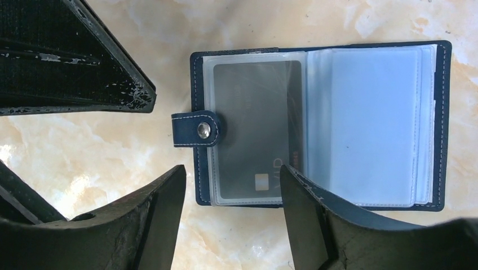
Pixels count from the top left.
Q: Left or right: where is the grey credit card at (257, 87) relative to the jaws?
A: right
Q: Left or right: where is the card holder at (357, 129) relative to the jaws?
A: right
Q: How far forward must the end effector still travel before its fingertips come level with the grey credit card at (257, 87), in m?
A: 0.045 meters
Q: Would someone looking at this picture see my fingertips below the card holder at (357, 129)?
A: yes
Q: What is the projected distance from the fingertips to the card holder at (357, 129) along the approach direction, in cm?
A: 1.9 centimeters
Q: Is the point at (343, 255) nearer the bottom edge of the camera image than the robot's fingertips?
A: yes
